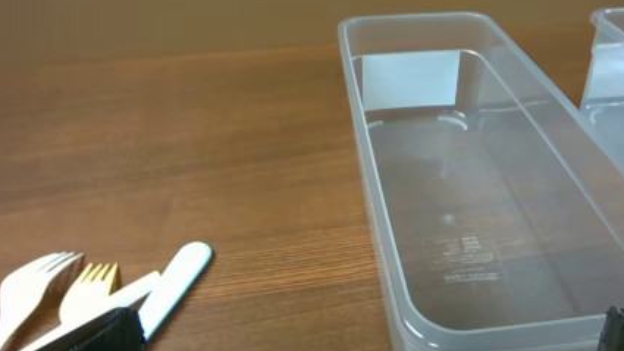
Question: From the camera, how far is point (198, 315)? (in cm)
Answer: 29.8 centimetres

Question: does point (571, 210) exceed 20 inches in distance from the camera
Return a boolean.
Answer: false

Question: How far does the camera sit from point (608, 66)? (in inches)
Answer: 14.6 inches

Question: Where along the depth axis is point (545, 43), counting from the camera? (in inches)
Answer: 22.3 inches

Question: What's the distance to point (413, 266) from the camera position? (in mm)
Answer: 310 millimetres

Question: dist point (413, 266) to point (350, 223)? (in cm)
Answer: 5.9 centimetres

